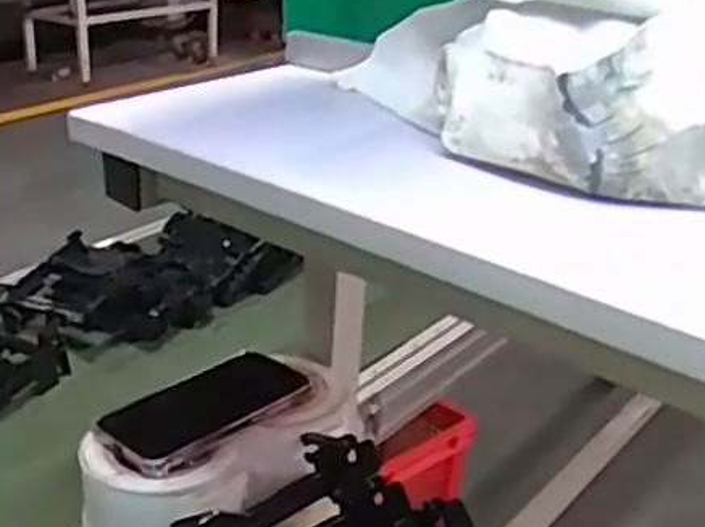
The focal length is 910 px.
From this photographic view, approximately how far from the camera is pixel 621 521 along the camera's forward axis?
7.377 feet

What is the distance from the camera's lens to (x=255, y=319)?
1.189 m

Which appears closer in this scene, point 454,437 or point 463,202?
point 463,202

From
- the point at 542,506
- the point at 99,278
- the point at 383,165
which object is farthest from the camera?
the point at 542,506

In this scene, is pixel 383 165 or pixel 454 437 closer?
pixel 383 165

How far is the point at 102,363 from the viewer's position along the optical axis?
1.077 meters

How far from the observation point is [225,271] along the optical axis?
1236 millimetres

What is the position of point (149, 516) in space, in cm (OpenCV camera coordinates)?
(-14.0, 17.5, 60.3)

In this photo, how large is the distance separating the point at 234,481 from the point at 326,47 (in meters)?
0.327

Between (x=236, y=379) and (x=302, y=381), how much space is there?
5.5cm

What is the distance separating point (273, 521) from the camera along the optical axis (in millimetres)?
606

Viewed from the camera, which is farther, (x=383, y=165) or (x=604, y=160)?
(x=383, y=165)

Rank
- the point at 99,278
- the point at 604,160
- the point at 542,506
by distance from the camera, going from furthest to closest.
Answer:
the point at 542,506, the point at 99,278, the point at 604,160

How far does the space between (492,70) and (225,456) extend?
33.1cm

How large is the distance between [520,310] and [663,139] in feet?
0.371

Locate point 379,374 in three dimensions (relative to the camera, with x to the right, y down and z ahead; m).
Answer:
(0.031, 0.135, 1.091)

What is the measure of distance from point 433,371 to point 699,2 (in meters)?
0.774

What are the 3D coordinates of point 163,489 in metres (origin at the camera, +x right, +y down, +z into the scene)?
(-0.130, 0.156, 0.605)

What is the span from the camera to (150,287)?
1106mm

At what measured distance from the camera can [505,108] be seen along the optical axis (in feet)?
1.480

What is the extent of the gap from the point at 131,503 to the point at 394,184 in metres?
0.278

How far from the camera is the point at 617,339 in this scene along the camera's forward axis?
13.39 inches

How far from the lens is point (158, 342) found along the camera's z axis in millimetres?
1123
